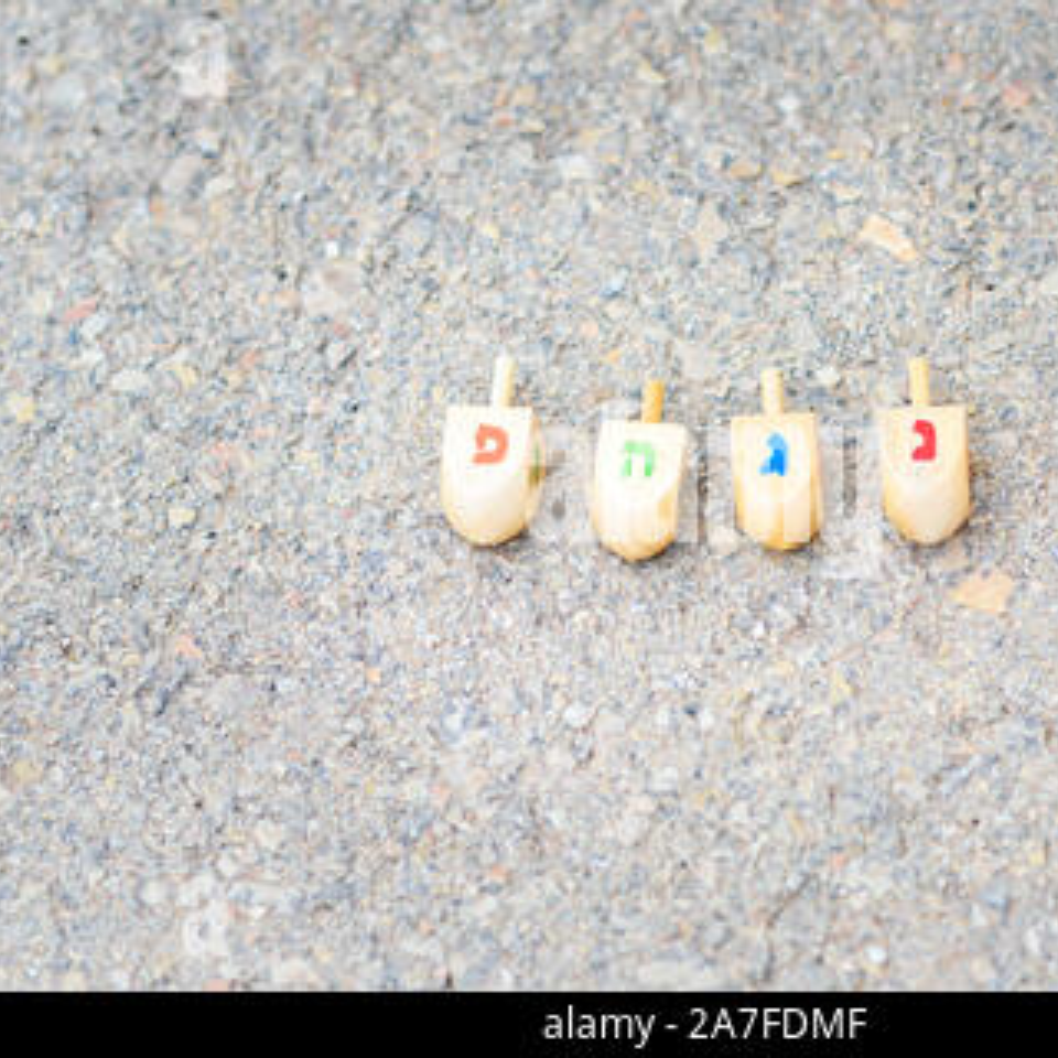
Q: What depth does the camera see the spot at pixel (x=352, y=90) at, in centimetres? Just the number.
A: 63.1
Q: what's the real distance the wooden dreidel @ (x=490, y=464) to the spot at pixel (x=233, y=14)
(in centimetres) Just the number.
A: 14.1
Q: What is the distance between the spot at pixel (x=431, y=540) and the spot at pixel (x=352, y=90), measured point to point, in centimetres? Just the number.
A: 11.3
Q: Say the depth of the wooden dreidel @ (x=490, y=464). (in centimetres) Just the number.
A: 57.1
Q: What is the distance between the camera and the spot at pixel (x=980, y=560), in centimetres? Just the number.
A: 57.8
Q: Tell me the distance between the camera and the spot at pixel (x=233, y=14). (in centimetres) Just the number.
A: 64.0
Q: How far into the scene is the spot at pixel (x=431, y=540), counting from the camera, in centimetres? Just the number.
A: 58.5
